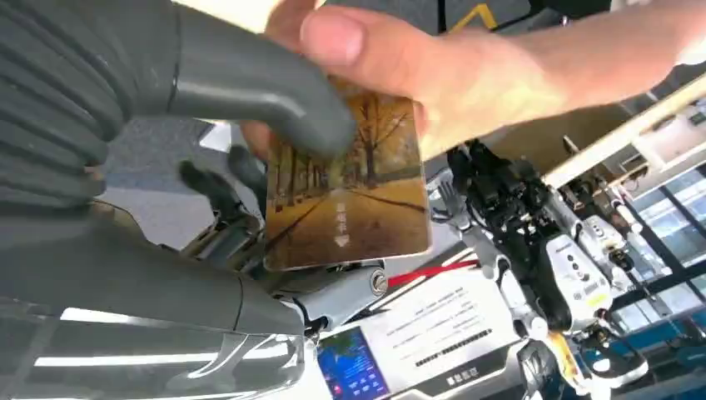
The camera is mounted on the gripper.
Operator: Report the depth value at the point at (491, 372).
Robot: around 701 centimeters
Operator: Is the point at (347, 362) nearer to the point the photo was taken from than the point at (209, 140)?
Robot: nope
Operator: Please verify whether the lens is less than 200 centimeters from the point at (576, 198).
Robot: nope
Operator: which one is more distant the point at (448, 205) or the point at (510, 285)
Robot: the point at (448, 205)
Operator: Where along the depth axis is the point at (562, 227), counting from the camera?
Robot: around 178 centimeters
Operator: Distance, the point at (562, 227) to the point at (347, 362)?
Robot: around 810 centimeters
